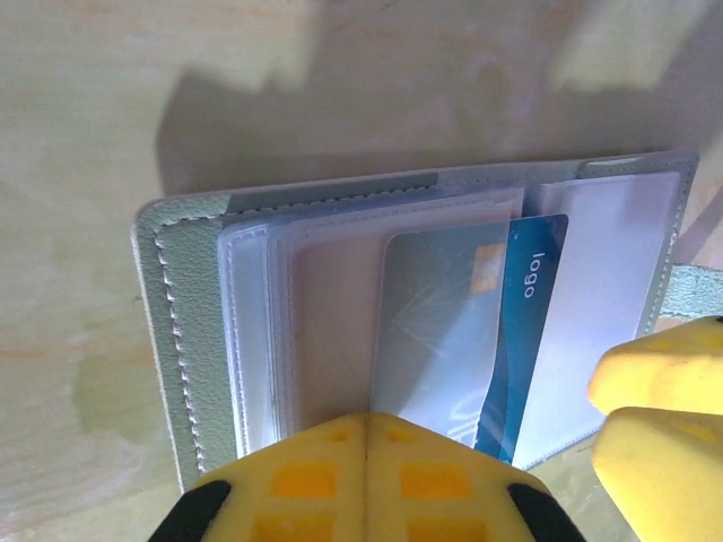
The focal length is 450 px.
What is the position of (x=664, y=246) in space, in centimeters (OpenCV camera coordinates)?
(9.8, -0.8, 14.2)

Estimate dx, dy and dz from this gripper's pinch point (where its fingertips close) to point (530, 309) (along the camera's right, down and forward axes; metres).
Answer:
(0.041, -0.020, 0.015)

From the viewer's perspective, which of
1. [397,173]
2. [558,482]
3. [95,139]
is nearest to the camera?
[95,139]

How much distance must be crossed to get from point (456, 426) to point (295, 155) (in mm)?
76

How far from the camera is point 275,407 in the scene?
0.080 m

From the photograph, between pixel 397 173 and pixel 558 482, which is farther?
pixel 558 482

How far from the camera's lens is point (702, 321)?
116 mm

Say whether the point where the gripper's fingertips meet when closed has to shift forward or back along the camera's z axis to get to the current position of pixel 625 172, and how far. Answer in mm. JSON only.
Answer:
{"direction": "forward", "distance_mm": 24}

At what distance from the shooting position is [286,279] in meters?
0.072

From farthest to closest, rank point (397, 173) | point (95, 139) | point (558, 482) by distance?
point (558, 482), point (397, 173), point (95, 139)

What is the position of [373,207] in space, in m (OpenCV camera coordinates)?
(0.002, -0.011, 0.079)

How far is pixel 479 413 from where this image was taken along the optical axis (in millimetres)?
113

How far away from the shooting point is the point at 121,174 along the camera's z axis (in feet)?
0.215

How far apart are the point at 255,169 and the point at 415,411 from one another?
0.205 feet

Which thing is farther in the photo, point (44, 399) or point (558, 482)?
point (558, 482)

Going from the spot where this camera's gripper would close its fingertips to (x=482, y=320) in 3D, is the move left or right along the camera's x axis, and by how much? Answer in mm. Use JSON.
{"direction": "right", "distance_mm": 27}

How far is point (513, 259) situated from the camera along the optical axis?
10.0cm

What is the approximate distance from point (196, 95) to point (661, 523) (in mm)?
105

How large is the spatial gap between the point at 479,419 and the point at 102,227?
0.313 feet

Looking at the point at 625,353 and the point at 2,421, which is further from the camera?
the point at 625,353

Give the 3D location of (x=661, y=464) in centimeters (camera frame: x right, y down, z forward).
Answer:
(5.3, 3.4, 7.7)

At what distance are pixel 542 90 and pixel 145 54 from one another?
0.274 ft

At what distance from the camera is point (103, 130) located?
6.3 cm

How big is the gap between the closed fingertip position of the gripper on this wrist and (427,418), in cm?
1.7

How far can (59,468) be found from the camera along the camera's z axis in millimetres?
76

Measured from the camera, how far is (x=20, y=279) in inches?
2.51
